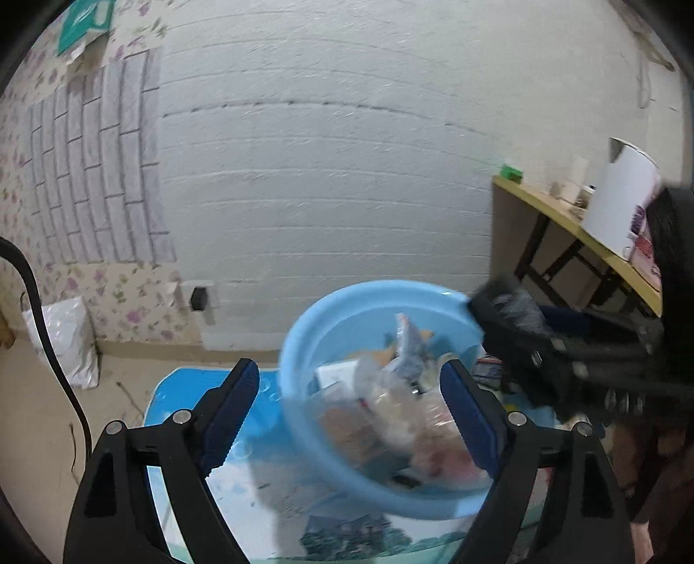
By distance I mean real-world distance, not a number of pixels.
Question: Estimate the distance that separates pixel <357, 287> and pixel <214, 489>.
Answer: 260 mm

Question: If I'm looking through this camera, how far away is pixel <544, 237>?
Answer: 714 mm

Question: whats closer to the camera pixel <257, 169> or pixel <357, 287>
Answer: Pixel <357, 287>

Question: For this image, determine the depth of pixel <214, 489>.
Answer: 172 mm

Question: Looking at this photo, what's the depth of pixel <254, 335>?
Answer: 852 mm

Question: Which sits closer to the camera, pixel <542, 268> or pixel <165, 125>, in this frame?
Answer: Pixel <165, 125>

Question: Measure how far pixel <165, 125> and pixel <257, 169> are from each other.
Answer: 269 mm

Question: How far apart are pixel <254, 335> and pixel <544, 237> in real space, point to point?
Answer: 1044 mm

